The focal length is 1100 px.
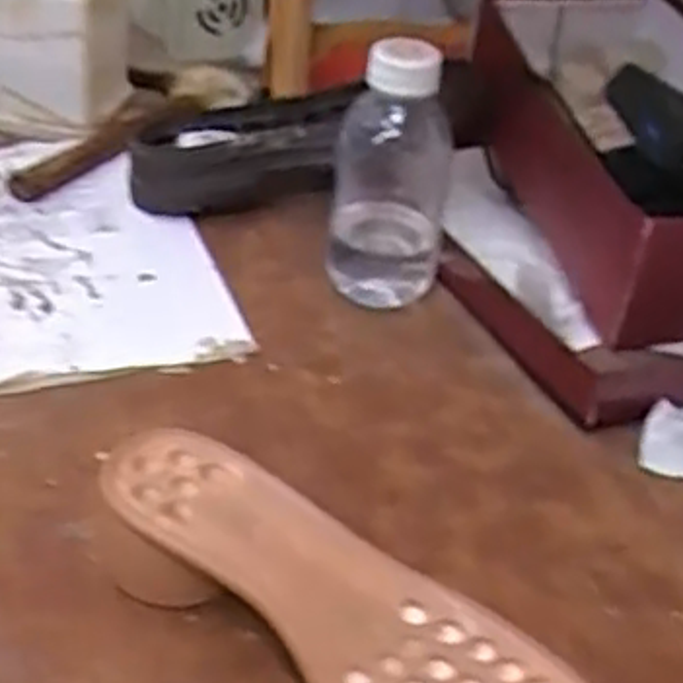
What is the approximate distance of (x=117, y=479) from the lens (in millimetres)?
476

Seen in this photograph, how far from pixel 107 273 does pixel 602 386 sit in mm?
315

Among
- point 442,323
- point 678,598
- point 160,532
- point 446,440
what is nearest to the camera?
point 160,532

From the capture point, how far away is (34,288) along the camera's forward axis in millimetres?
679

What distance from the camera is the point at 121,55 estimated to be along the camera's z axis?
3.032 feet

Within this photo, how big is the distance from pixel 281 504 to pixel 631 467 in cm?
20.9

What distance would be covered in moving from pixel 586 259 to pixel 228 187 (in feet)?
0.824

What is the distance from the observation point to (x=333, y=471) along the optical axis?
0.565 metres

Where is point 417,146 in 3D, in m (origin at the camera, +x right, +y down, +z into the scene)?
(0.047, -0.120, 0.682)

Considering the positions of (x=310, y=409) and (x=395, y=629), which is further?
(x=310, y=409)

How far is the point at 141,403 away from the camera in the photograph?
598mm

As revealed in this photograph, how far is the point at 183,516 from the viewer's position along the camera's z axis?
0.474 metres

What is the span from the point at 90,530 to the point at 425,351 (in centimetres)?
24.3

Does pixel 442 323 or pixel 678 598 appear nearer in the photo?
pixel 678 598

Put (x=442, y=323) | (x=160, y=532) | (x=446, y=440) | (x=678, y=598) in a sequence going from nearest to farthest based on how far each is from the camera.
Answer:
(x=160, y=532)
(x=678, y=598)
(x=446, y=440)
(x=442, y=323)

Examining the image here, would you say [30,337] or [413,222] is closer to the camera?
[30,337]

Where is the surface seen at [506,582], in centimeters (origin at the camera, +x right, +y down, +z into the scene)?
(8.0, 11.6, 52.5)

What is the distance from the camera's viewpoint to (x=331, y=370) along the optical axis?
64.3 centimetres

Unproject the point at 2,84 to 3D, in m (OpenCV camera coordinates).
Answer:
(-0.266, -0.202, 0.861)

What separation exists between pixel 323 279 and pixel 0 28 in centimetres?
36.8

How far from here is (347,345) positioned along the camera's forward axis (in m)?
0.667

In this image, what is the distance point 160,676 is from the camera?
0.454m

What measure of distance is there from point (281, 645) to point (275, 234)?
1.211 feet
